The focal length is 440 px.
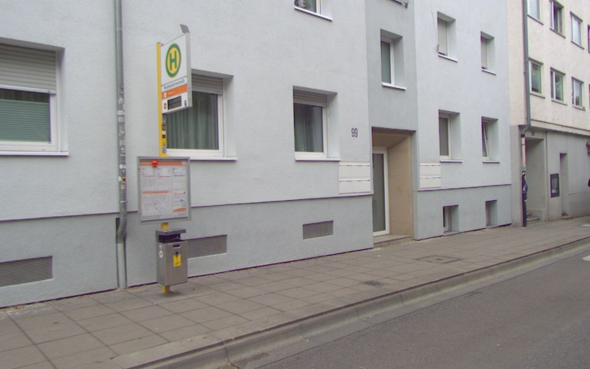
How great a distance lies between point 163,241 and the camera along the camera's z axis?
19.6 ft

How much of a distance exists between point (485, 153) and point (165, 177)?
11.8m

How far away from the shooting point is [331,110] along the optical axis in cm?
973

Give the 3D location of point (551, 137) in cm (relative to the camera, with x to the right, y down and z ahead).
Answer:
(1007, -180, 1809)

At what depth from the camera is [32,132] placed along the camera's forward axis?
5663mm

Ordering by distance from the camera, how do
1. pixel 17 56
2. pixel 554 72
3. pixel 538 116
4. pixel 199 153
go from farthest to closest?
pixel 554 72, pixel 538 116, pixel 199 153, pixel 17 56

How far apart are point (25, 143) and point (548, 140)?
18287 millimetres

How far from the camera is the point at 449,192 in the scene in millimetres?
13004

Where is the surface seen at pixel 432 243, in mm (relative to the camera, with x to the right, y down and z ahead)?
(3357, 1391, 11110)

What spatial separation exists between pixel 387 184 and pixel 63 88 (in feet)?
27.7

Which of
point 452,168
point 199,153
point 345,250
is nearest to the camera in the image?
point 199,153

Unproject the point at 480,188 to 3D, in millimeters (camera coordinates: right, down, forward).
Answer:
(5852, 127, 14395)

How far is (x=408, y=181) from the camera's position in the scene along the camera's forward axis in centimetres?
1186

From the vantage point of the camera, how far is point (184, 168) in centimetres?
629

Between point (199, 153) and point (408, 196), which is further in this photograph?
point (408, 196)

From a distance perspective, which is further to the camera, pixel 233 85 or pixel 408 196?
pixel 408 196

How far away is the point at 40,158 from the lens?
542 cm

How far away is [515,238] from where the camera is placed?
11965 millimetres

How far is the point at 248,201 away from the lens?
25.7 ft

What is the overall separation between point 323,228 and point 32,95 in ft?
19.3

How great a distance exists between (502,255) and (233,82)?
6399 mm

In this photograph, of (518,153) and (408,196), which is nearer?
(408,196)

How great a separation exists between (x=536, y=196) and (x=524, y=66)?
206 inches
